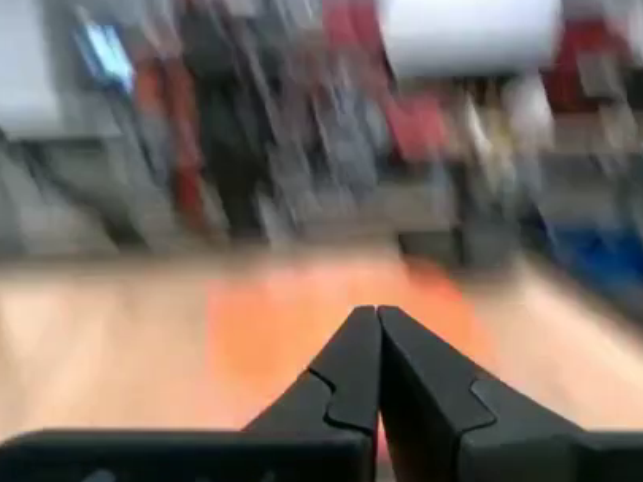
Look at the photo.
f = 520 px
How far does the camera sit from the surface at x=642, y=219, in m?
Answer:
about 2.837 meters
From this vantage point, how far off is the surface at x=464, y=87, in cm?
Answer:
about 53.3 centimeters
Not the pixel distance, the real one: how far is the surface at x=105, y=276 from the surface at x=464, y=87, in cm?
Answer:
about 51.6 centimeters
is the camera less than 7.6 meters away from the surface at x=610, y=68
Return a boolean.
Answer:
true
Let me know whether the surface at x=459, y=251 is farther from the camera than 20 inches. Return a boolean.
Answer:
true
